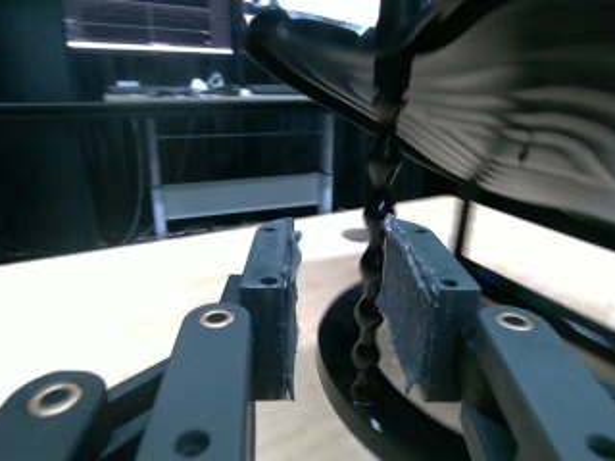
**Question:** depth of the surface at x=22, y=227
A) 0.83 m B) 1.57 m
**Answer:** B

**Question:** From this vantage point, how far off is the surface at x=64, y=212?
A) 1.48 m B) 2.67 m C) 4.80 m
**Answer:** A

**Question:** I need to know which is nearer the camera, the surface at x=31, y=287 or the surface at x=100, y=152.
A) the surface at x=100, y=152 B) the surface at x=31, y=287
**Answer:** B

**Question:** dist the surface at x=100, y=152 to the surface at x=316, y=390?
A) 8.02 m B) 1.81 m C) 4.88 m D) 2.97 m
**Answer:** B

